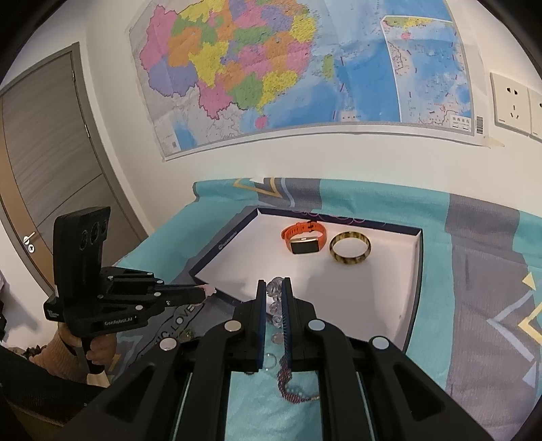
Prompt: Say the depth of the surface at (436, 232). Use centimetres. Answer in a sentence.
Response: It's about 24.8 cm away.

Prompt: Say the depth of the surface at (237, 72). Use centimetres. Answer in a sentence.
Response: It's about 33.8 cm away.

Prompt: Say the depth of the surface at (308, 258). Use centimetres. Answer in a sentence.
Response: It's about 29.6 cm away.

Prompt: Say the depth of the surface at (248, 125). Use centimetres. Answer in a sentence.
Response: It's about 42.0 cm away.

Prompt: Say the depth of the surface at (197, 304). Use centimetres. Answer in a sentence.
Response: It's about 27.9 cm away.

